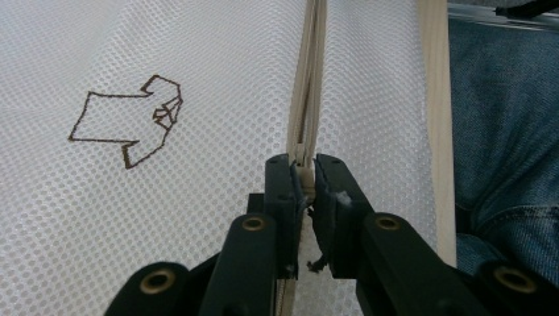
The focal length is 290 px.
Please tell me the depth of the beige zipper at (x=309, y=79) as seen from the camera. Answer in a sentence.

Measured from the camera, the beige zipper at (x=309, y=79) is 0.164 m away.

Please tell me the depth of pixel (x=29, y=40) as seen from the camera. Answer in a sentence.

Measured from the camera, pixel (x=29, y=40) is 0.202 m away.

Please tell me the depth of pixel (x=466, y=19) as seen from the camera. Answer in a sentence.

Measured from the camera, pixel (x=466, y=19) is 0.265 m away.

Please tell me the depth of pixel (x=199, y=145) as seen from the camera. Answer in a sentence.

Measured from the camera, pixel (x=199, y=145) is 0.160 m away.

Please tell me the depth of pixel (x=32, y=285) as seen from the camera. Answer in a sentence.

Measured from the camera, pixel (x=32, y=285) is 0.131 m away.

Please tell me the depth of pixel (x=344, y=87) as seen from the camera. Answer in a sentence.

Measured from the camera, pixel (x=344, y=87) is 0.159 m away.

